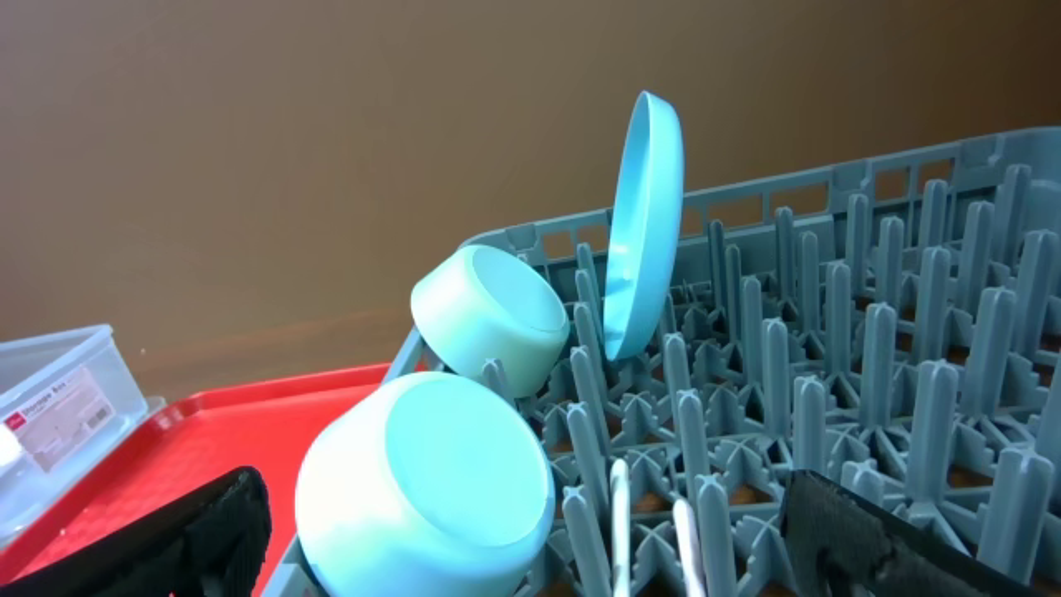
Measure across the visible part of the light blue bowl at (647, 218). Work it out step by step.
Physical size ≈ 15.2 cm
Opposite edges: (629, 354), (661, 99)
Apparent size = sqrt((661 - 629)^2 + (354 - 99)^2) = 257 px
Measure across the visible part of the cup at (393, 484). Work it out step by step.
Physical size ≈ 11.0 cm
Opposite edges: (297, 484), (552, 484)
Apparent size = 552 - 297 = 255 px
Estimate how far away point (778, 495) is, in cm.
27.8
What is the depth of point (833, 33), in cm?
50.3
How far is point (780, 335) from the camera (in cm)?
28.4
